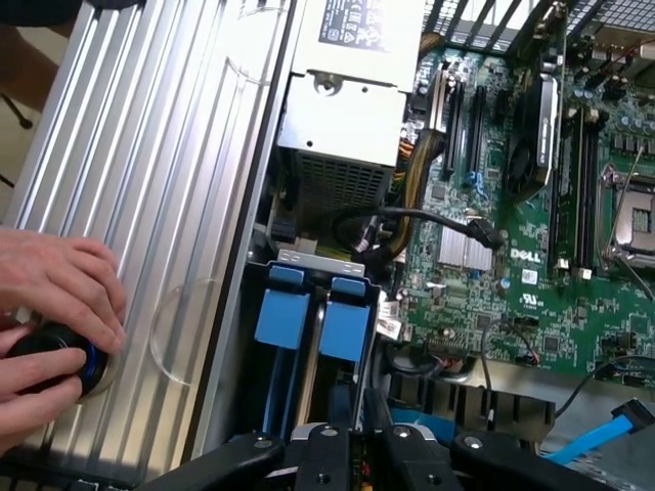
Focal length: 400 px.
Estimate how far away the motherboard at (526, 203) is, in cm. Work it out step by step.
Real size ~ 25.5 cm
Opposite edges: (526, 68), (526, 364)
Apparent size = 364 - 68 = 296 px
Distance = focal length * real size / apparent size = 400 * 25.5 / 296 = 34.5 cm
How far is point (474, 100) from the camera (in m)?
0.380
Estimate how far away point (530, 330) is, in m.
0.339
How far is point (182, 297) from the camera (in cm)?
36.3
